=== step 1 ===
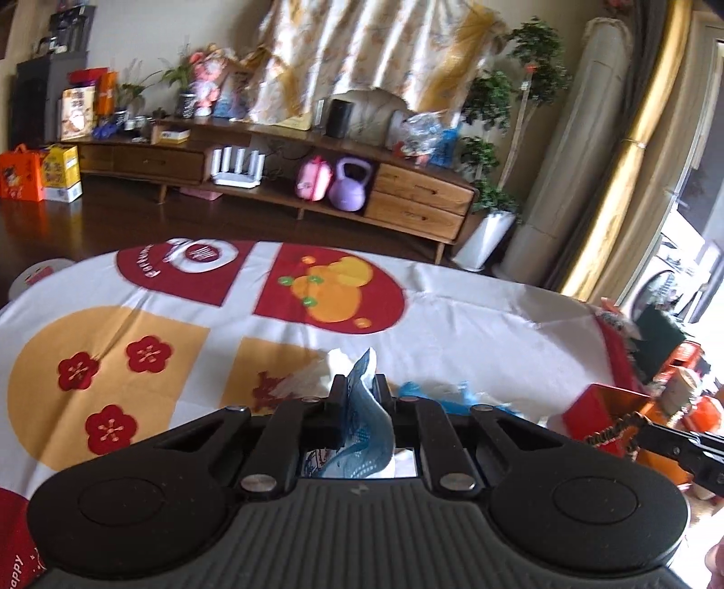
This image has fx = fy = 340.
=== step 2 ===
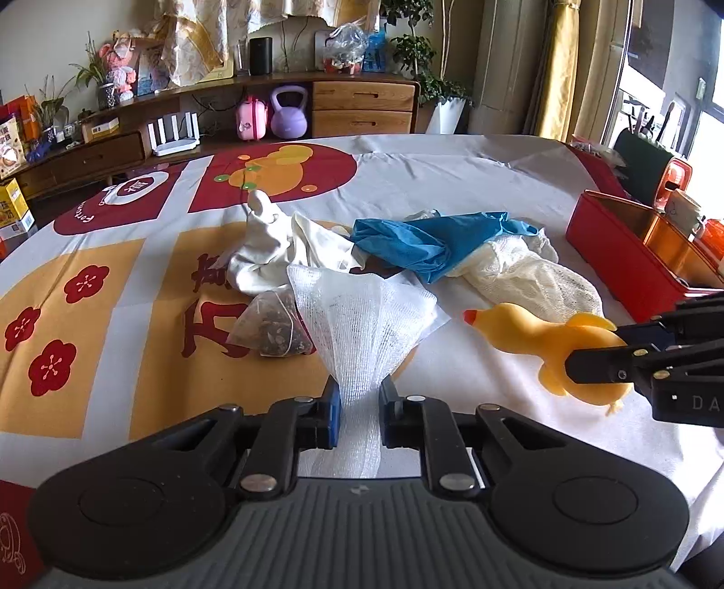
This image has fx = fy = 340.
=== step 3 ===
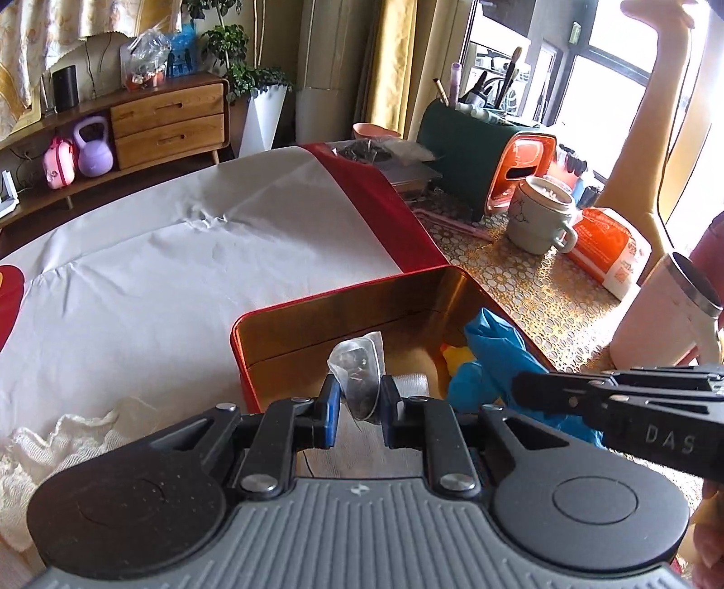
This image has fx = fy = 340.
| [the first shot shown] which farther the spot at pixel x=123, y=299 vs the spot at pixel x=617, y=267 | the spot at pixel x=617, y=267 |
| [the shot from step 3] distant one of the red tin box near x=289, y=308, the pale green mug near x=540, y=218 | the pale green mug |
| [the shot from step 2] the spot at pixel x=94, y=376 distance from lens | 184 millimeters |
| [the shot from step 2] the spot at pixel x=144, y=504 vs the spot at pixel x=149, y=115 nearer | the spot at pixel x=144, y=504 |
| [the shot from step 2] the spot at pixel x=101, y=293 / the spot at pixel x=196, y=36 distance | 1691 millimeters |
